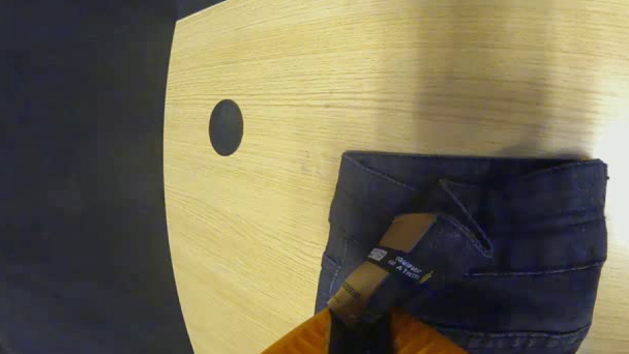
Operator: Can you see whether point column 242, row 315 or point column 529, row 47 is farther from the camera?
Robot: Farther: point column 242, row 315
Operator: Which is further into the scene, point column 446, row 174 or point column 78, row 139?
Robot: Point column 78, row 139.
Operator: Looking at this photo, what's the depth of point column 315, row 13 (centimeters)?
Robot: 22.5 cm, roughly.
